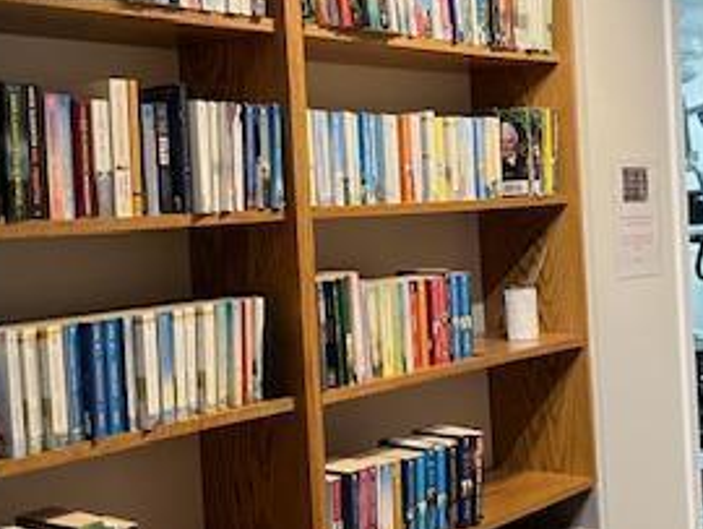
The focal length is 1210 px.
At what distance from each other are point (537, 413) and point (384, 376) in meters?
0.66

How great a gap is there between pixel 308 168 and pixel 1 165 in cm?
58

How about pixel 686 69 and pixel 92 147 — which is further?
pixel 686 69

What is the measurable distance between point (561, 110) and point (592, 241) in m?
0.30

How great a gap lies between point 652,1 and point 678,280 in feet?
2.23

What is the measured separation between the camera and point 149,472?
2.11 m

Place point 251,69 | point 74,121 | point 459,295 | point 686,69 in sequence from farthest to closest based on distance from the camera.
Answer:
point 686,69 > point 459,295 > point 251,69 > point 74,121

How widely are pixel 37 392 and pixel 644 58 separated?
1761 mm

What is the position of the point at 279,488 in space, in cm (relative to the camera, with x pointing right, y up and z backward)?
(-12, -39, -210)

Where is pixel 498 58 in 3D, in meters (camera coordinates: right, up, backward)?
(0.31, 0.43, -2.54)

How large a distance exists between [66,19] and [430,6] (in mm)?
841

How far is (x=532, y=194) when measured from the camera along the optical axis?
2.59m

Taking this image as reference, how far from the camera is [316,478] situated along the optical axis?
80.6 inches

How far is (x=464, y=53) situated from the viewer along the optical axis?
242cm

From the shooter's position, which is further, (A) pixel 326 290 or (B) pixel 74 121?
(A) pixel 326 290

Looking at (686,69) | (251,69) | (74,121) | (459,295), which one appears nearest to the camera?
(74,121)

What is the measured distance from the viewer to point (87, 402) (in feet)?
5.81

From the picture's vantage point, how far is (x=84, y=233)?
174 cm

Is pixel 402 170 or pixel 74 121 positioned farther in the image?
pixel 402 170

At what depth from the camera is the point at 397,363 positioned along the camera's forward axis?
90.6 inches

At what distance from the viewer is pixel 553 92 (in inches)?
105

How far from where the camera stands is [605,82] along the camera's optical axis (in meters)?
2.73

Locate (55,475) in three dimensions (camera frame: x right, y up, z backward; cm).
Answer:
(-48, -34, -196)
